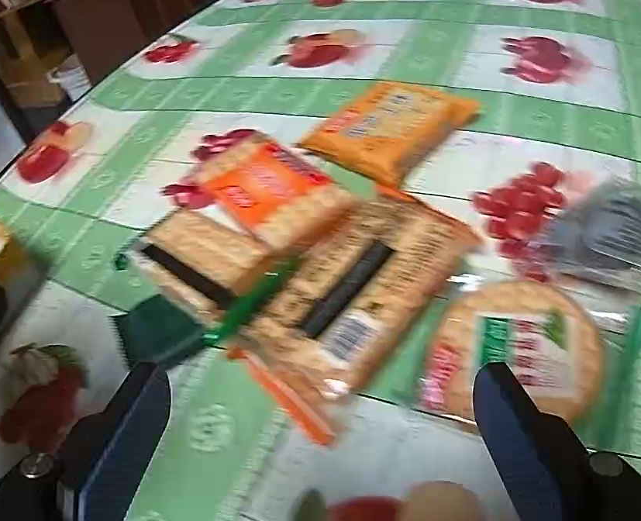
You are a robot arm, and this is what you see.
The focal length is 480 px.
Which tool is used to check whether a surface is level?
A spirit level
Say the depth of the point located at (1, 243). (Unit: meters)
0.28 m
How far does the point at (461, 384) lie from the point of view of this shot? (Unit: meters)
0.18 m
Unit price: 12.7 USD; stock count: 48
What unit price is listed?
12.7 USD
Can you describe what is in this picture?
Several packaged snacks lie on a table with a green and white fruit-patterned tablecloth, with two dark gripper fingers at the bottom of the view.
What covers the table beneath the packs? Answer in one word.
Tablecloth
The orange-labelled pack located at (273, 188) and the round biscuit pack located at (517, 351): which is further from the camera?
the orange-labelled pack
